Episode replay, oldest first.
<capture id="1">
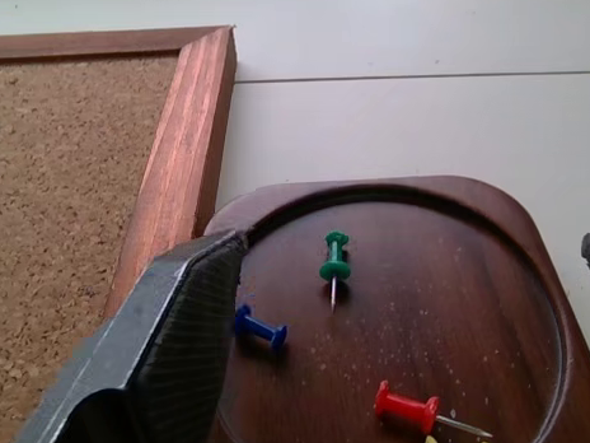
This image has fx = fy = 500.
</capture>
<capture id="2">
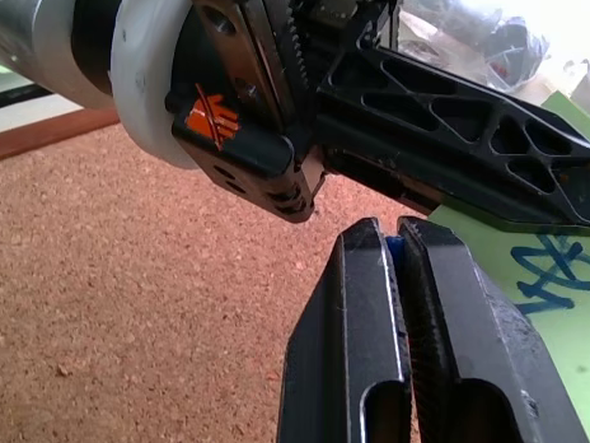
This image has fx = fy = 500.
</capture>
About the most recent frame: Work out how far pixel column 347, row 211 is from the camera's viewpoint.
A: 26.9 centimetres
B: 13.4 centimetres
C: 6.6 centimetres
A: 26.9 centimetres
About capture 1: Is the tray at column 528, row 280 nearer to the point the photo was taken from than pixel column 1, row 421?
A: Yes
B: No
B: No
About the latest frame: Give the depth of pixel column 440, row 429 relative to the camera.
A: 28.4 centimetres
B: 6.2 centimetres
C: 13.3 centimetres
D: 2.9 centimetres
B: 6.2 centimetres
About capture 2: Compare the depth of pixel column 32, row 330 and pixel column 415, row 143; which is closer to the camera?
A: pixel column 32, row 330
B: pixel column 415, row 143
B: pixel column 415, row 143
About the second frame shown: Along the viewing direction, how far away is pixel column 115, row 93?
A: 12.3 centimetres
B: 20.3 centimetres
A: 12.3 centimetres
